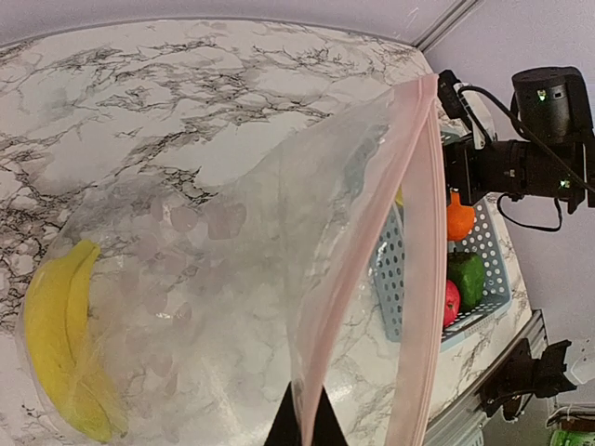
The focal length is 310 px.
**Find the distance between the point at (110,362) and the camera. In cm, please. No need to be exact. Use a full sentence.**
The estimated depth of the point at (110,362) from the camera is 25 cm.

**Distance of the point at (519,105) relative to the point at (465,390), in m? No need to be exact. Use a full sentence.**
The estimated distance from the point at (519,105) to the point at (465,390) is 0.43 m.

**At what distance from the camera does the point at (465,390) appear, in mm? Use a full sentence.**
The point at (465,390) lies at roughly 420 mm from the camera.

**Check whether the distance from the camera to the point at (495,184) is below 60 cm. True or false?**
True

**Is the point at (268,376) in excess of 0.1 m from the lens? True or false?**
True

